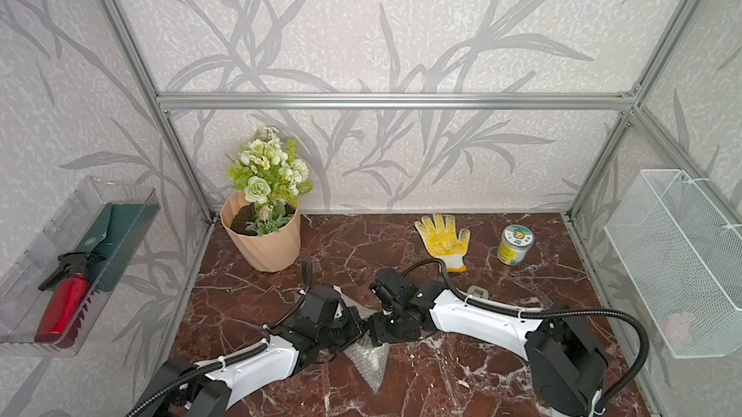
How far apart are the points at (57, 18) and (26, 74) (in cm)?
14.0
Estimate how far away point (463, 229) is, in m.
1.181
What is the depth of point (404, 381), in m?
0.889
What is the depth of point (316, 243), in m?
1.157
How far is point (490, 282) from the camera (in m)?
1.067
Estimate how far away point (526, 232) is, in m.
1.068
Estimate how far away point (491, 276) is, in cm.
107.6
